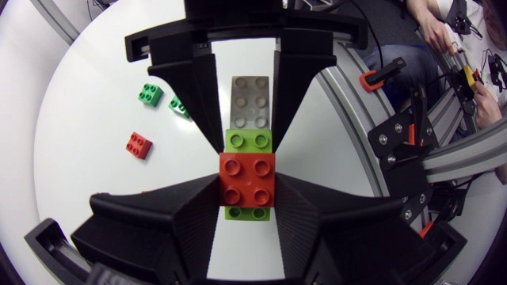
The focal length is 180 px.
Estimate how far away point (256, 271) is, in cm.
18.8
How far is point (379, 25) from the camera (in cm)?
118.1
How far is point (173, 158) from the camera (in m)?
0.24
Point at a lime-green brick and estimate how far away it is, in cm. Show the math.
Position in the image: (245, 141)
Opposite edges: (225, 140), (271, 140)
Span in pixels = 271 − 225 = 46 px
Physical span ≈ 3.1 cm
Distance from the camera = focal length × physical span ÷ span in pixels = 180 × 3.1 ÷ 46 = 12.1 cm
